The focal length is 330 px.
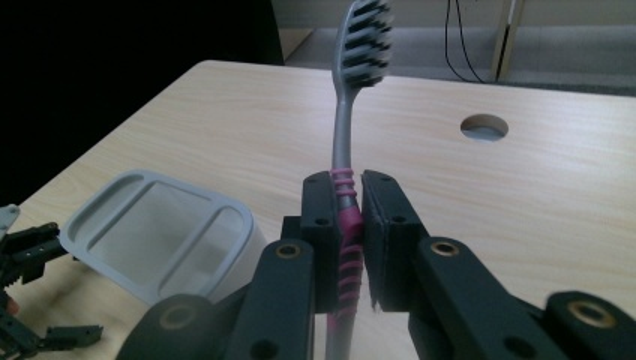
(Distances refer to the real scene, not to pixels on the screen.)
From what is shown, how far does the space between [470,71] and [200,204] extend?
4.963ft

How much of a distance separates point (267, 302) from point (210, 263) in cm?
18.6

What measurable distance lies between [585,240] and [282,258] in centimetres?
30.3

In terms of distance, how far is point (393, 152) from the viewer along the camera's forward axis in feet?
1.25

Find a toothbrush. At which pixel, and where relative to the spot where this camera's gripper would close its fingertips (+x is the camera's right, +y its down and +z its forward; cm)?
[344, 186], offset (0.0, -0.4, -0.9)

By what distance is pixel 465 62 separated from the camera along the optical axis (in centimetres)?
143.3

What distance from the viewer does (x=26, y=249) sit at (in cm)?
30.7

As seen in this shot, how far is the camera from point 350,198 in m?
0.10

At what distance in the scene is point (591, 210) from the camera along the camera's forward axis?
28.2 centimetres

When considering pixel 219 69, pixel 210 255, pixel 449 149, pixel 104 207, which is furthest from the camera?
pixel 219 69

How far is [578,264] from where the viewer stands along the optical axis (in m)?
0.25

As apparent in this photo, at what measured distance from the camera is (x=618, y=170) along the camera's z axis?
0.991ft

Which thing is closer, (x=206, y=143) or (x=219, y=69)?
(x=206, y=143)

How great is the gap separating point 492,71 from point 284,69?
1211mm

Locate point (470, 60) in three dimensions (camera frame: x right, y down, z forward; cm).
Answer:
(67.5, -52.5, 143.3)

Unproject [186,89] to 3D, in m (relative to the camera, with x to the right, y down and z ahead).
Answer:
(-0.243, -0.168, 0.603)

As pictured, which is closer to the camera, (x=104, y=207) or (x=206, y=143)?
(x=104, y=207)

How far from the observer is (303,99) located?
49.4 cm
